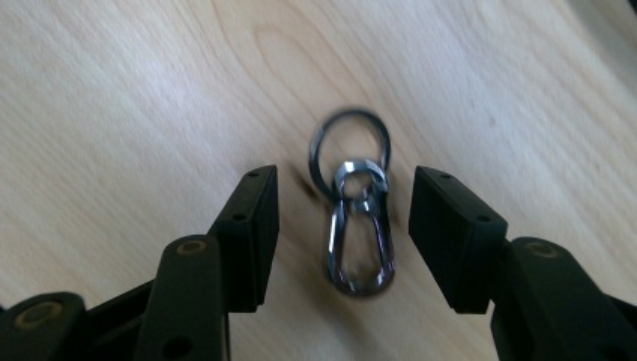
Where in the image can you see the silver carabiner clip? [359, 226]
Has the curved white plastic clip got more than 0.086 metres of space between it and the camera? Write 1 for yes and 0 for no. I can't see the curved white plastic clip here.
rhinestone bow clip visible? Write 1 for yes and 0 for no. 0
